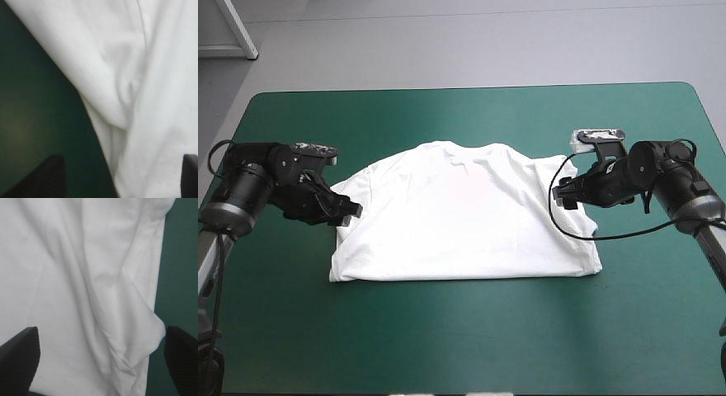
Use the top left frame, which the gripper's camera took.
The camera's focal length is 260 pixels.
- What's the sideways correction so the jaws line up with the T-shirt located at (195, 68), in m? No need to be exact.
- Right by 0.07 m
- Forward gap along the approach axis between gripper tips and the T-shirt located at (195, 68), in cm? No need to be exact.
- 13 cm
